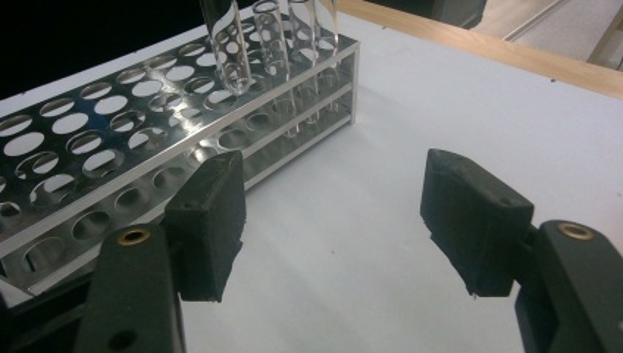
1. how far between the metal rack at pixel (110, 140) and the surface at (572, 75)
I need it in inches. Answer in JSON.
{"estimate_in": 17.4}
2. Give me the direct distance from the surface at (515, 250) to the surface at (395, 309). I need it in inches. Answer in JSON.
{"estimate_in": 4.5}
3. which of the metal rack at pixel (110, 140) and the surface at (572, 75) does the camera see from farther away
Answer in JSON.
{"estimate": "surface at (572, 75)"}
